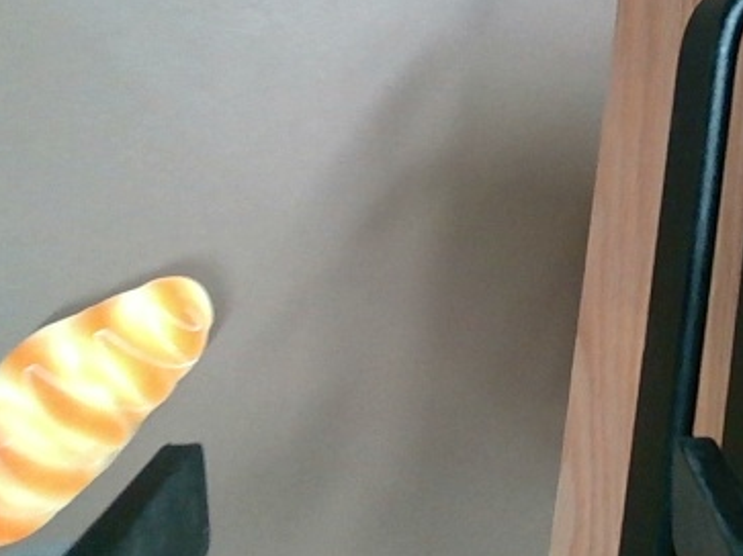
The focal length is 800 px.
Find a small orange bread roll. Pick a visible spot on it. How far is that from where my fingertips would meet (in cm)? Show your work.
Where the fingertips would meet: at (433, 416), depth ≈ 16.3 cm
Small orange bread roll: at (68, 405), depth ≈ 34.6 cm
Forward = object depth - fingertip depth = 34.6 - 16.3 = 18.3 cm
Right of the fingertips ≈ -17.4 cm
Down from the fingertips ≈ 5.4 cm
Straight-line distance = sqrt(forward^2 + right^2 + down^2) = sqrt(18.3^2 + (-17.4)^2 + 5.4^2) = 25.8 cm
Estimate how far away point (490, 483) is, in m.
0.437
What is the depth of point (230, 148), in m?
0.383
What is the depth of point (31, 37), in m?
0.352
